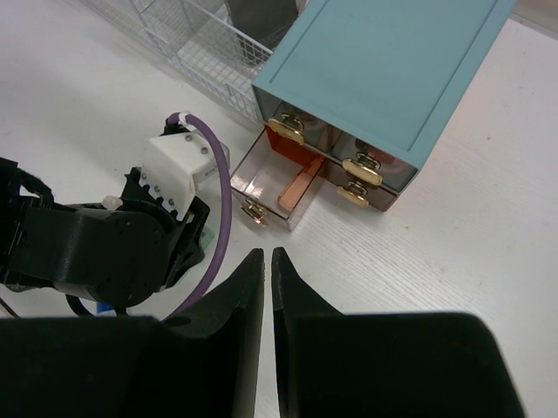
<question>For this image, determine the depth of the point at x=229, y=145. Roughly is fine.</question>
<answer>About 45 cm from the camera.</answer>
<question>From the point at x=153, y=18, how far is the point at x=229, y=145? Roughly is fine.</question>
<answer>About 25 cm.</answer>
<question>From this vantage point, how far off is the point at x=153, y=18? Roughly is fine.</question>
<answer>That's 51 cm.</answer>
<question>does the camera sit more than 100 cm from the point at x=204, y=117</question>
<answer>No</answer>
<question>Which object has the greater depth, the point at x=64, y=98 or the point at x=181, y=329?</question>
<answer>The point at x=64, y=98 lies farther out.</answer>
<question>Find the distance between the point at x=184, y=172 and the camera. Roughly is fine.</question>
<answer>That's 27 cm.</answer>
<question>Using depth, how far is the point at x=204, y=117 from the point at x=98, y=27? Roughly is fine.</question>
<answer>Approximately 24 cm.</answer>
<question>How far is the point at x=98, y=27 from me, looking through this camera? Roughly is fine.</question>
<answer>It's 52 cm away.</answer>
